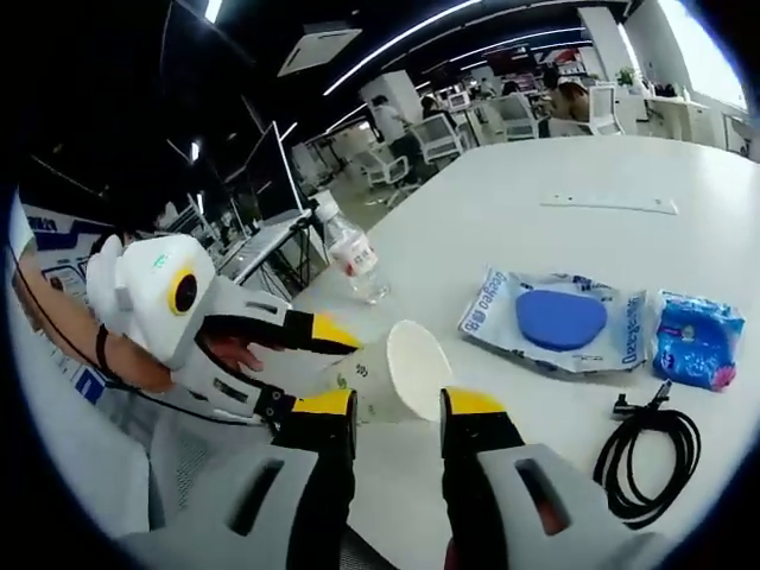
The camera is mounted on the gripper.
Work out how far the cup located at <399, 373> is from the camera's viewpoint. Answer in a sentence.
The camera is 5.0 inches from the cup located at <399, 373>.
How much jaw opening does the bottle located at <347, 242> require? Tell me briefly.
Close to 2.2 inches.
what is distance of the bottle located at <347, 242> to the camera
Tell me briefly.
Looks like 13.6 inches.
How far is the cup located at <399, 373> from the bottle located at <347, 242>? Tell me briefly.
About 9.8 inches, straight-line.
